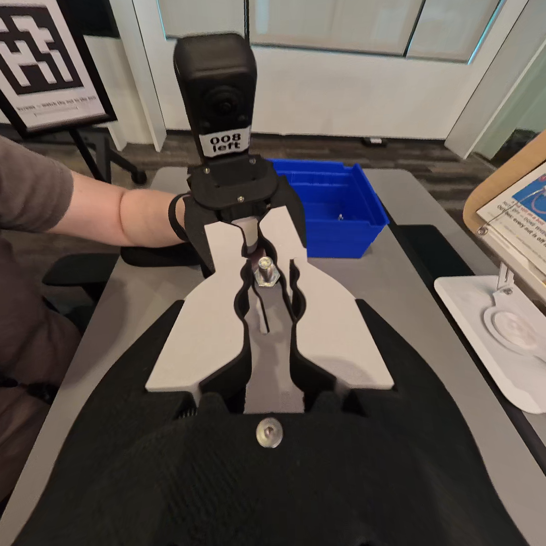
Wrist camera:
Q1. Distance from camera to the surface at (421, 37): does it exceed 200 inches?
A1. No

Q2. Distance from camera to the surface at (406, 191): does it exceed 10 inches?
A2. Yes

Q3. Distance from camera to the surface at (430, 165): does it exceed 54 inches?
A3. Yes

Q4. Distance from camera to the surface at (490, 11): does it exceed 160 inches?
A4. No

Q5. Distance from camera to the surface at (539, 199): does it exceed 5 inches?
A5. Yes

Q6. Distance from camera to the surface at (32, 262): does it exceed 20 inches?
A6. Yes

